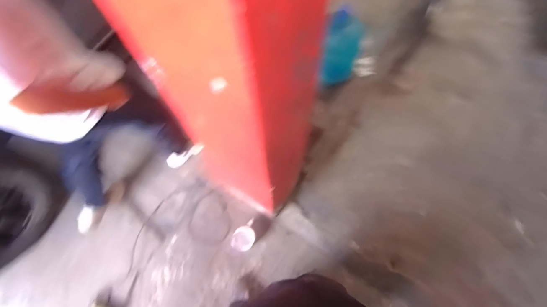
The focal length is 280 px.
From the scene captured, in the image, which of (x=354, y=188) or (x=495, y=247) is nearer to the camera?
(x=495, y=247)

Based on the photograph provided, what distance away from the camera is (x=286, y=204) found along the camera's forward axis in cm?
147.5

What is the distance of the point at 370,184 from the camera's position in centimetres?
152.9

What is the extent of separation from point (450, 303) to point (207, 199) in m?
1.22

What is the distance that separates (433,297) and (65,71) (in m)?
1.62

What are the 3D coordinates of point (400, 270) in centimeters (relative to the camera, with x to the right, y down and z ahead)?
(60.7, 56.3, 135.9)

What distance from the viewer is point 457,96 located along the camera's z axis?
1.48 meters

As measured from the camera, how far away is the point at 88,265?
1436 mm

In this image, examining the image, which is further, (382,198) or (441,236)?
(382,198)

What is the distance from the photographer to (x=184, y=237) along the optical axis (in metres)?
1.48

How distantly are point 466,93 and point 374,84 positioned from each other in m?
0.46

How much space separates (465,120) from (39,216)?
7.247 feet

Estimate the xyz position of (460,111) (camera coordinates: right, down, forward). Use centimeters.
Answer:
(95.7, -21.3, 144.8)

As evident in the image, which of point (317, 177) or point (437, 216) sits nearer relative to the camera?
point (437, 216)

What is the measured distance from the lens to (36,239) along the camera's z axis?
146.7 centimetres

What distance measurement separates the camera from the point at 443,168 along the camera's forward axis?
54.73 inches

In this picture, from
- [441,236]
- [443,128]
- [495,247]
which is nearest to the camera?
[495,247]

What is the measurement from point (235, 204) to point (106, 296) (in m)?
0.76

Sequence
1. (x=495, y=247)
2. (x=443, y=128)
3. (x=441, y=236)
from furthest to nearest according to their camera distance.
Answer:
(x=443, y=128), (x=441, y=236), (x=495, y=247)

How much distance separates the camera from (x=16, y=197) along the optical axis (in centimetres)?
128.4

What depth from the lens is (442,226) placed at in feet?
4.35

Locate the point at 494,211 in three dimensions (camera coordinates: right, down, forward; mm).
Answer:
(977, 257, 1255)

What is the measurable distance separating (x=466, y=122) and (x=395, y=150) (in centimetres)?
35.5
